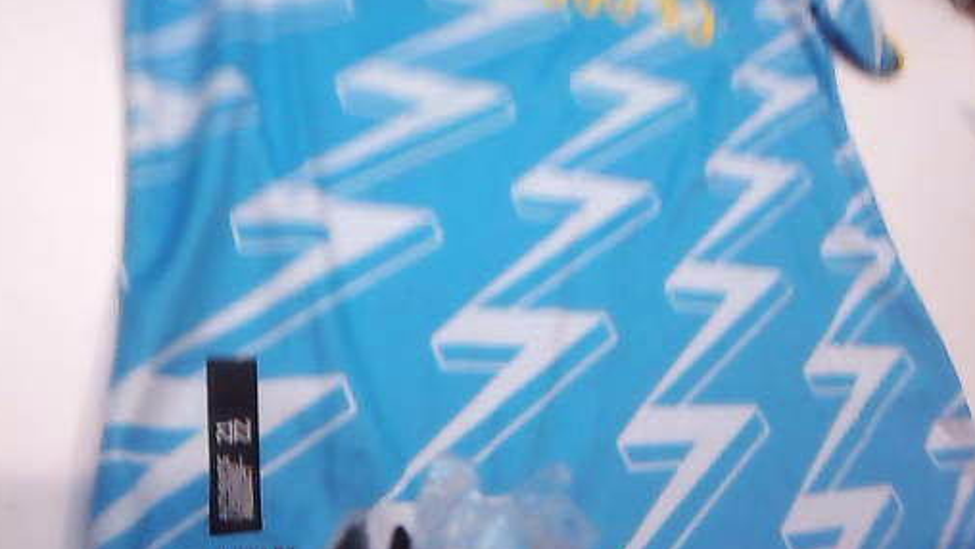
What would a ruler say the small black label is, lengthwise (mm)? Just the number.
53
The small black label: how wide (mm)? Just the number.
16
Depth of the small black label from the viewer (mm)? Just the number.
275
